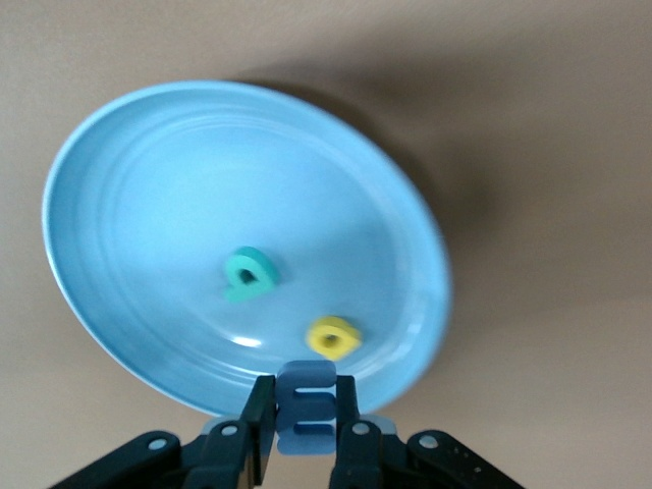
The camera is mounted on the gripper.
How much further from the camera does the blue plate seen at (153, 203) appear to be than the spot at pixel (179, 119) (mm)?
How much farther the blue plate seen at (153, 203) is than the spot at pixel (179, 119) from the camera: 30 mm.

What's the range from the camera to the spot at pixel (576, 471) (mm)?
From where the picture was taken, the spot at pixel (576, 471) is about 256 mm away.

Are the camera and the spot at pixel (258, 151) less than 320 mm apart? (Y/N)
Y.

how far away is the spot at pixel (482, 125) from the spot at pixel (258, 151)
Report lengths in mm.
The straight-line distance between the spot at pixel (258, 151) and the spot at pixel (482, 125) is 94 mm.

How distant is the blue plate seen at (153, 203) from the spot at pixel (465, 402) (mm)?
The 3D distance between the spot at pixel (465, 402) and the blue plate seen at (153, 203) comes to 211 mm.

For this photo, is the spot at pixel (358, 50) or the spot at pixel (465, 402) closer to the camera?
Between the spot at pixel (358, 50) and the spot at pixel (465, 402), the one that comes first in depth is the spot at pixel (358, 50).

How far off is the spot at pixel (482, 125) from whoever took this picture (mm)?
The camera depth at the spot at pixel (482, 125) is 159 mm.

